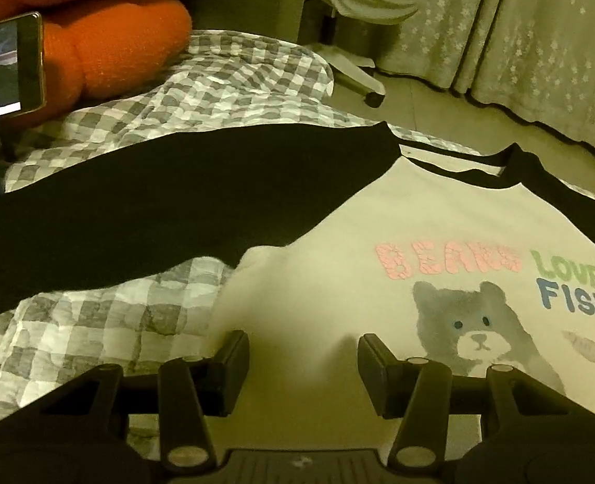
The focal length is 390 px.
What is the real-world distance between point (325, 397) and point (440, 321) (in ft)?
0.276

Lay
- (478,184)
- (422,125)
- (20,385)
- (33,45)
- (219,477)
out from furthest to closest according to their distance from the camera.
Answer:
(422,125) → (478,184) → (33,45) → (20,385) → (219,477)

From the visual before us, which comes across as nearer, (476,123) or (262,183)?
(262,183)

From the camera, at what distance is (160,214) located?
226mm

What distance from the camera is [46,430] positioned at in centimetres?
5.9

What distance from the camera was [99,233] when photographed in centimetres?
21.3

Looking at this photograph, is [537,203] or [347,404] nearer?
[347,404]

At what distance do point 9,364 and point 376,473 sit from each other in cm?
18.4

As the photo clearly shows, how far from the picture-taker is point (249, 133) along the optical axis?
0.968ft

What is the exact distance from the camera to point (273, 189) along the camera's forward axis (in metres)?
0.254

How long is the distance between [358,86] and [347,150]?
131.1 centimetres

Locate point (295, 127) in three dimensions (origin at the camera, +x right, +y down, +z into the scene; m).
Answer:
(-0.001, -0.095, 0.315)

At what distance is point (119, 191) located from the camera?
0.237 metres

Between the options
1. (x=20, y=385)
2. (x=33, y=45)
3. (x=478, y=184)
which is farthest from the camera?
(x=478, y=184)

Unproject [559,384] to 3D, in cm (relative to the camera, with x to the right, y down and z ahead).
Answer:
(15.6, 8.4, 18.3)

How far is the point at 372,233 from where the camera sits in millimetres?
247

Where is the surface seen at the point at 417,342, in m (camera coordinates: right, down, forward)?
(0.063, 0.053, 0.194)

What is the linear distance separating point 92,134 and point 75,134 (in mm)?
19

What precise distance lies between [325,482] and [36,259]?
217mm

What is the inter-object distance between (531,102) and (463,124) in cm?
52.1

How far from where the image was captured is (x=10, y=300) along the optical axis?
0.178 metres

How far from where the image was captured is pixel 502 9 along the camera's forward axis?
1.356 metres

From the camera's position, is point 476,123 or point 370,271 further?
point 476,123
